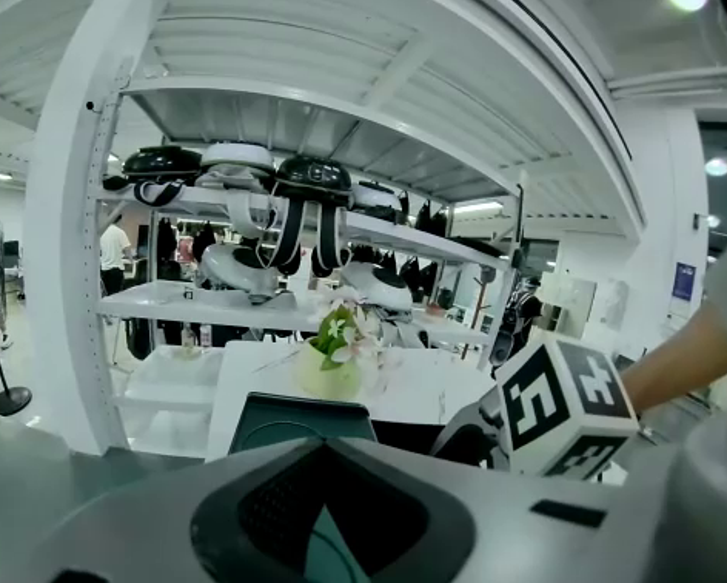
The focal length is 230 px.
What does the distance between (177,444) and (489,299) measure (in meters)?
5.453

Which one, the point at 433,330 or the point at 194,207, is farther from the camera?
the point at 433,330

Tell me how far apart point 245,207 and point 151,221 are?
898 mm

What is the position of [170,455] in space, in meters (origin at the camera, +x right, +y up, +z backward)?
(-0.991, -0.856, -0.776)

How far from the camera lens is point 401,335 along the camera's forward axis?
1.026 m

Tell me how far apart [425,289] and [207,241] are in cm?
152.4

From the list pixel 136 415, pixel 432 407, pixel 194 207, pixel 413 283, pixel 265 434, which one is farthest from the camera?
pixel 413 283

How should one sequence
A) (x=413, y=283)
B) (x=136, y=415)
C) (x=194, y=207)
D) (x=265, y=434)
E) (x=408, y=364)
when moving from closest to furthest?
1. (x=265, y=434)
2. (x=408, y=364)
3. (x=194, y=207)
4. (x=136, y=415)
5. (x=413, y=283)

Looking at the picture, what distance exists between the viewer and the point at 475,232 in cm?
505.7

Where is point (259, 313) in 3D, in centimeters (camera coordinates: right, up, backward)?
(-38.4, -7.9, -80.2)

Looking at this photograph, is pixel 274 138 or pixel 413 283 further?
pixel 413 283

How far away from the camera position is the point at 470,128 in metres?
2.163

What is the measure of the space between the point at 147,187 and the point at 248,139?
72.6cm

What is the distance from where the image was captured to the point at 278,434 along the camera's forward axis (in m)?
0.176

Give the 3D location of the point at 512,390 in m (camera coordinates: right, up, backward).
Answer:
(0.109, -0.068, -0.149)

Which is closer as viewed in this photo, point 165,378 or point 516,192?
point 165,378

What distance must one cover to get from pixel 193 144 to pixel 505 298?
1.967m

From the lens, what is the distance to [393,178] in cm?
148.2

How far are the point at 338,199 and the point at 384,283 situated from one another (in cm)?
43.3

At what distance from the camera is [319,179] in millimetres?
740

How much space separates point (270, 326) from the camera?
81.2 cm

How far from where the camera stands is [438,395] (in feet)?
1.546

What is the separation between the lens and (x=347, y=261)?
2.843 ft
